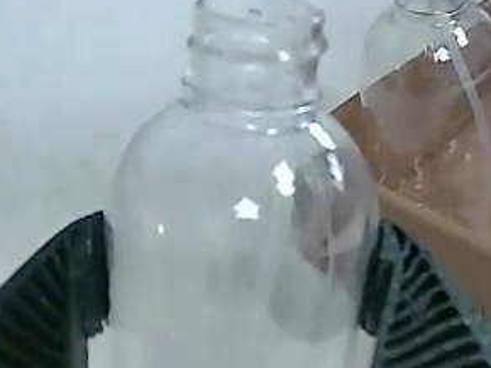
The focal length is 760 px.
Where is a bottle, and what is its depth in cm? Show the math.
Position in the image: (246, 207)
Edges: (112, 278), (363, 278)
Span in pixels = 363 − 112 = 251 px
True span ≈ 4.2 cm
Depth = focal length × true span ÷ span in pixels = 760 × 4.2 ÷ 251 = 12.7 cm
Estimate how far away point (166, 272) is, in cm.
12.6
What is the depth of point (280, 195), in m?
0.119
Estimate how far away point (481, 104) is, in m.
0.246
